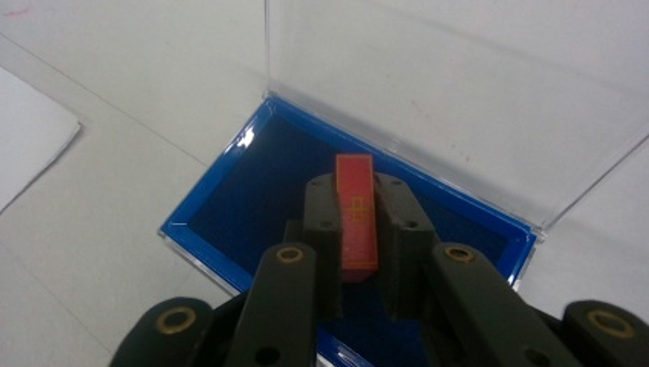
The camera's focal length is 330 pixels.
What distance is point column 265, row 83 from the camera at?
19.1 centimetres.
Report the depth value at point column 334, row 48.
19.5 centimetres.
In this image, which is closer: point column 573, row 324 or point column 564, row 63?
Point column 573, row 324.
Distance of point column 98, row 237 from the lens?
16.6 centimetres.
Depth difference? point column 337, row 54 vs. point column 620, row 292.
6.2 centimetres.
